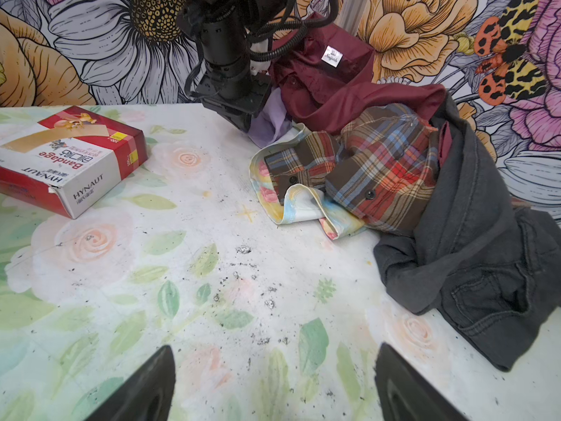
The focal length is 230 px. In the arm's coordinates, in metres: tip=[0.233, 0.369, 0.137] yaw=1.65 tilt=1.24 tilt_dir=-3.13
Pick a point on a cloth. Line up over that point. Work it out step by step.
Cloth: at (376, 165)
Going straight down, the gripper lands at: (240, 410)
Offset right in the image ≈ 0.142 m
Offset up in the image ≈ 0.226 m
Image right, in the arm's axes = (cos(yaw), sin(yaw)) = (cos(1.65), sin(1.65)) = (-0.079, 0.997)
Image up, in the arm's axes = (-sin(yaw), cos(yaw)) = (-0.997, -0.079)
Move = offset right · image right + offset up · image up = 0.142 · (-0.079, 0.997) + 0.226 · (-0.997, -0.079) = (-0.237, 0.124) m
Target = tip + move = (0.233, 0.369) + (-0.237, 0.124) = (-0.004, 0.493) m
Length of the move = √((-0.237)² + 0.124²) = 0.267 m
Lined up already (within 0.02 m)? 0.267 ≥ 0.02, so no
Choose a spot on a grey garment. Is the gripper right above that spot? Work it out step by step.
Grey garment: at (488, 264)
Going straight down, the gripper lands at: (240, 410)
Offset right in the image ≈ 0.249 m
Offset up in the image ≈ 0.115 m
Image right, in the arm's axes = (cos(yaw), sin(yaw)) = (cos(1.65), sin(1.65)) = (-0.079, 0.997)
Image up, in the arm's axes = (-sin(yaw), cos(yaw)) = (-0.997, -0.079)
Move = offset right · image right + offset up · image up = 0.249 · (-0.079, 0.997) + 0.115 · (-0.997, -0.079) = (-0.134, 0.239) m
Target = tip + move = (0.233, 0.369) + (-0.134, 0.239) = (0.099, 0.608) m
Length of the move = √((-0.134)² + 0.239²) = 0.274 m
Lined up (within 0.02 m)? 0.274 ≥ 0.02, so no
